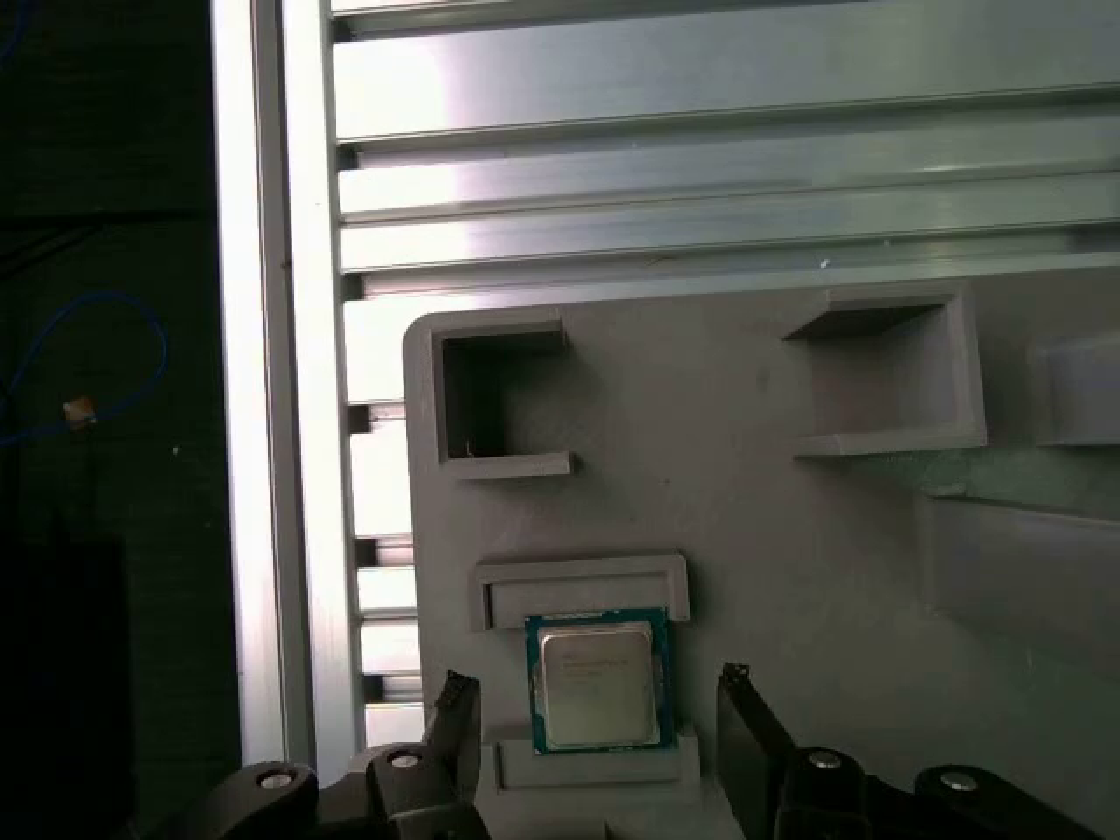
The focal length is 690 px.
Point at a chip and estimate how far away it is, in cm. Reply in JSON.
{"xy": [597, 664], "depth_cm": 18.0}
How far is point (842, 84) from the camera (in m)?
0.203
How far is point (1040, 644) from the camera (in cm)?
14.6
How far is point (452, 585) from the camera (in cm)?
19.7
